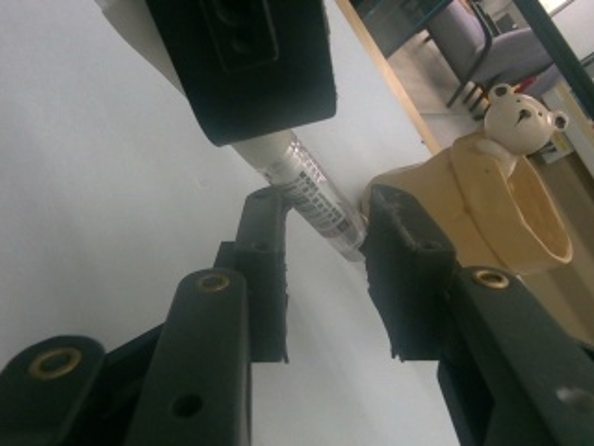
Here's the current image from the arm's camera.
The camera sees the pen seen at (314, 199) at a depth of 0.08 meters.
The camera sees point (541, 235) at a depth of 0.21 meters.
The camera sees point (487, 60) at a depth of 2.83 meters.
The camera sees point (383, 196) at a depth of 0.09 meters.
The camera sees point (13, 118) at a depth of 0.12 meters.
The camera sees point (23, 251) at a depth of 0.11 meters.
